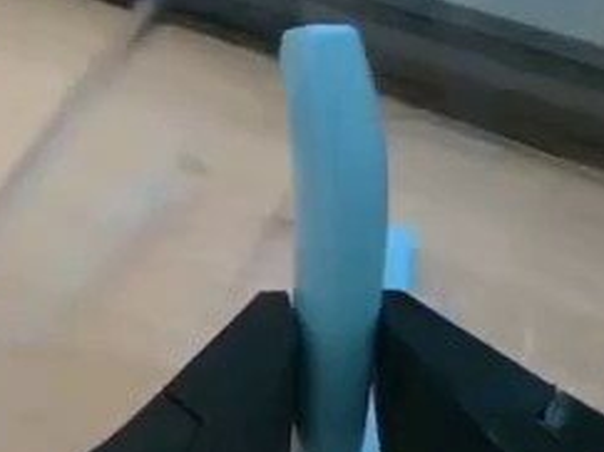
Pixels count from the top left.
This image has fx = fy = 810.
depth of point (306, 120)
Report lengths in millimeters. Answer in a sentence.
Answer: In this image, the depth of point (306, 120) is roughly 93 mm.
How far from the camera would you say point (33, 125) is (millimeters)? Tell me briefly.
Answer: In camera coordinates, point (33, 125) has a depth of 216 mm.
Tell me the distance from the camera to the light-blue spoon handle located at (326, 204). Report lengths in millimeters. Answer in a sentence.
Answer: Seen from the camera, the light-blue spoon handle located at (326, 204) lies at a depth of 92 mm.
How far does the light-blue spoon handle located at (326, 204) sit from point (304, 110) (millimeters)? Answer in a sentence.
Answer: The segment joining point (304, 110) and the light-blue spoon handle located at (326, 204) has a length of 11 mm.
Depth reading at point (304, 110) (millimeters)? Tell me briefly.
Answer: The depth of point (304, 110) is 93 mm.
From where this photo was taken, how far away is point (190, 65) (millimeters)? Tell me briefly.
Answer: Point (190, 65) lies at roughly 222 mm from the camera.
